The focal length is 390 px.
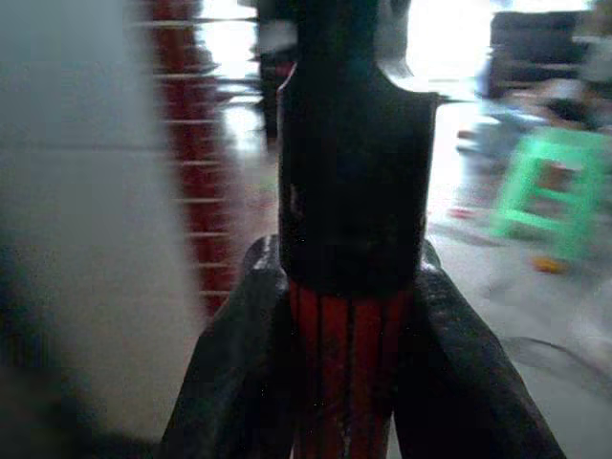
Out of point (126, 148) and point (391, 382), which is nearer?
point (391, 382)

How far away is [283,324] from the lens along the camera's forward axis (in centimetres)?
6.3

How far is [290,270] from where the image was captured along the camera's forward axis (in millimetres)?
63

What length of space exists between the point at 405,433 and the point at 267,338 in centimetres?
3.0

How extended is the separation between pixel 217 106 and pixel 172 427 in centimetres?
49.9

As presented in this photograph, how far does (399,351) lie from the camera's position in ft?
0.219

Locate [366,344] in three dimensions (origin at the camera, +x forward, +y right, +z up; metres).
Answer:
(0.063, 0.009, -0.019)

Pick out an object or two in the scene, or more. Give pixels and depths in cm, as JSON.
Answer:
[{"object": "red handle", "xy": [350, 363], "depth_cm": 6.5}]

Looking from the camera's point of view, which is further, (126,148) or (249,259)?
(126,148)

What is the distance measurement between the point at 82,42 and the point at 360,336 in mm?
549

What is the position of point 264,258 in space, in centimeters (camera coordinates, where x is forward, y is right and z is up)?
(7.3, -0.8, -0.5)

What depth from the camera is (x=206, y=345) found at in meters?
0.060

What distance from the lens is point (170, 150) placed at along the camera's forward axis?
0.550 metres

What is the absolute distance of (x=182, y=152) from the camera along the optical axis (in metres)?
0.549

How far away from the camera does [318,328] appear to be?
64mm

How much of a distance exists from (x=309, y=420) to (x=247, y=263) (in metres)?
0.032

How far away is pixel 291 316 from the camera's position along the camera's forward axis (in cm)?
6.6

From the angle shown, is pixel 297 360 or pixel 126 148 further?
pixel 126 148
